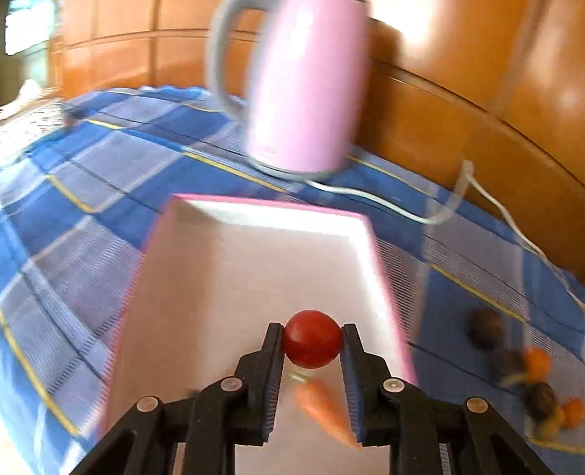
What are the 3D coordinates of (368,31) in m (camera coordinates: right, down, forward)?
(0.081, -0.240, 0.247)

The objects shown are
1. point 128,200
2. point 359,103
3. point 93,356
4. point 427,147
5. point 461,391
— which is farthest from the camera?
point 427,147

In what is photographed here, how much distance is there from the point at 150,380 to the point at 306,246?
17.7cm

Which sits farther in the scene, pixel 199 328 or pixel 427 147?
pixel 427 147

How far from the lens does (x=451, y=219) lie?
0.360 meters

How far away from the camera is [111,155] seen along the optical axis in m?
0.346

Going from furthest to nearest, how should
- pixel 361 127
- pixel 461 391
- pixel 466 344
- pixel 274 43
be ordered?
pixel 361 127 → pixel 274 43 → pixel 466 344 → pixel 461 391

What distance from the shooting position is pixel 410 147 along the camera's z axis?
43.3 centimetres

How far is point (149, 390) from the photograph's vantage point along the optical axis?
145 millimetres

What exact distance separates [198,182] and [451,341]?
323 mm

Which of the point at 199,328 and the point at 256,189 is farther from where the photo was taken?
the point at 256,189

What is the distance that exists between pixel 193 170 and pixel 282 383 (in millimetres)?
275

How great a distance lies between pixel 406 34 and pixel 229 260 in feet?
1.385

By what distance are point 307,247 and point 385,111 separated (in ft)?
1.018

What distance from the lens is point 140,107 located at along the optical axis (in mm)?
493

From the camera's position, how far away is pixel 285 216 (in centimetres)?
26.4

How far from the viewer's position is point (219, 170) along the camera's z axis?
342 mm

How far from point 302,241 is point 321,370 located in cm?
12.4

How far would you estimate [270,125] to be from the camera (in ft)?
0.996

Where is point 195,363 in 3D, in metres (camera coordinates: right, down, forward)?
(-0.067, 0.084, 0.167)

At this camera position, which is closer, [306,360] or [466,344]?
[306,360]

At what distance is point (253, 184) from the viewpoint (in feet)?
1.074

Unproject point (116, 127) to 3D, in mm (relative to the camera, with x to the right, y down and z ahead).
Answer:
(-328, -208, 413)
